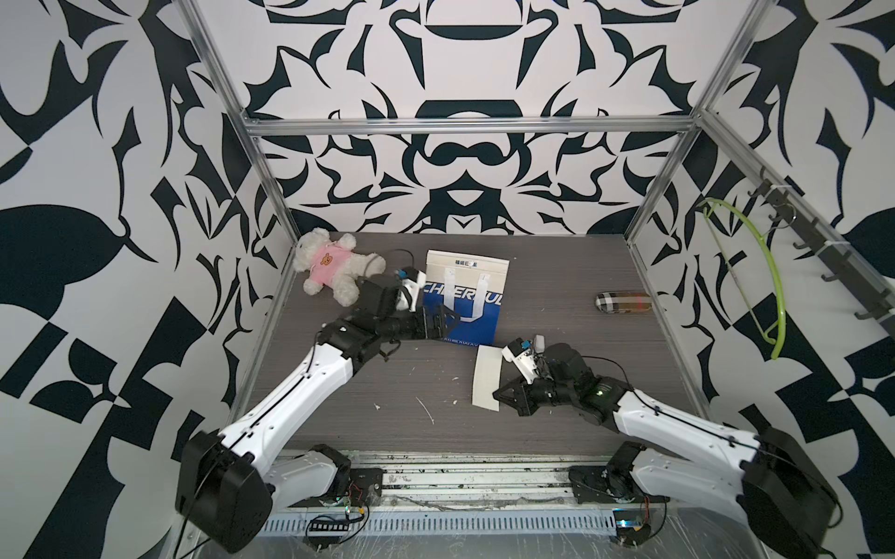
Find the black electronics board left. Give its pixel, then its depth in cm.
(320, 525), 73.6 cm
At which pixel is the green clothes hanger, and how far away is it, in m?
(767, 334), 0.711 m
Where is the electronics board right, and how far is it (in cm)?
(628, 522), 71.5 cm
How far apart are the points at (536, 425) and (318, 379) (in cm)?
56.1
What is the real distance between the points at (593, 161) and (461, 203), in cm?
41.9
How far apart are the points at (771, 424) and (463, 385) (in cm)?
66.0
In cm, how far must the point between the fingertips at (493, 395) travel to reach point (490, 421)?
9.9
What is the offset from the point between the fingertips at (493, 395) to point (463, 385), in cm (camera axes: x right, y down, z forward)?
-6.3, 1.5, 11.6
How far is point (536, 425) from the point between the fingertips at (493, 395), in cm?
14.8
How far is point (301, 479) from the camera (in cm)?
54.9
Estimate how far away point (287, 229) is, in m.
1.20
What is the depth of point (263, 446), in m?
0.42
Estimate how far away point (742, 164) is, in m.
0.77
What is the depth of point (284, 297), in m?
1.11
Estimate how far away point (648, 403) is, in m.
0.56
